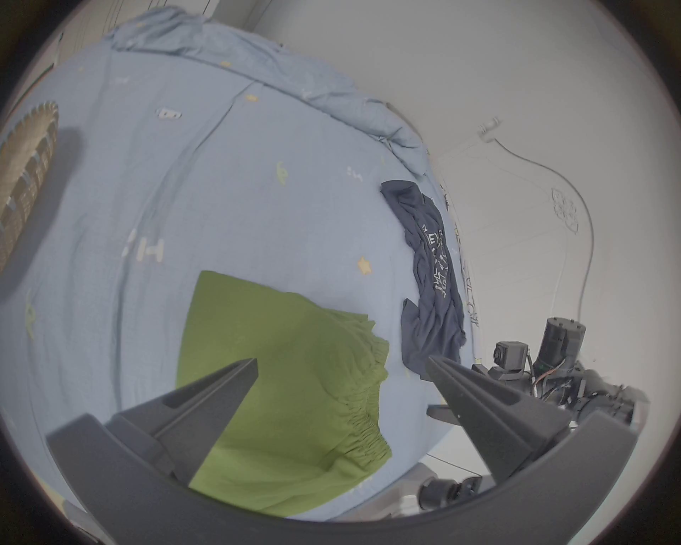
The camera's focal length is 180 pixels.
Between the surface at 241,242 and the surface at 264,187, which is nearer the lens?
the surface at 241,242
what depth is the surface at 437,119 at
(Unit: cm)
109.3 centimeters
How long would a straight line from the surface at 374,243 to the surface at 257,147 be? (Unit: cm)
29.7 centimeters
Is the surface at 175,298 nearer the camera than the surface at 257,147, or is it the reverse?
the surface at 175,298
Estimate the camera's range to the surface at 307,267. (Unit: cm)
26.7 centimeters
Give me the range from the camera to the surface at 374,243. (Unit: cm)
38.8 centimeters
